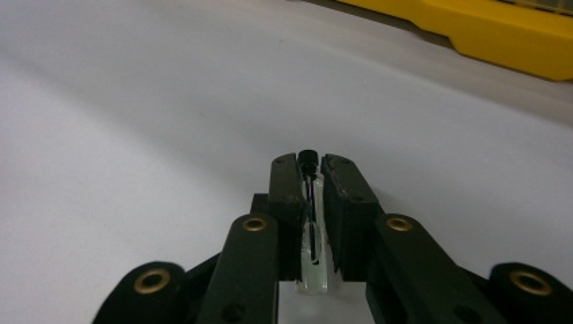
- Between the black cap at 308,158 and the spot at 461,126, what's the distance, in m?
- 0.087 meters
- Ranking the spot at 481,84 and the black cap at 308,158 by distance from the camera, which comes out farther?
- The spot at 481,84
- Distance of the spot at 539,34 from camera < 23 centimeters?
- Yes
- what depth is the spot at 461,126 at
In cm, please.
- 14.3 centimeters
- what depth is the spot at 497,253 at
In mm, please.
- 112 millimeters
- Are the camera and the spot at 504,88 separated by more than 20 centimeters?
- No
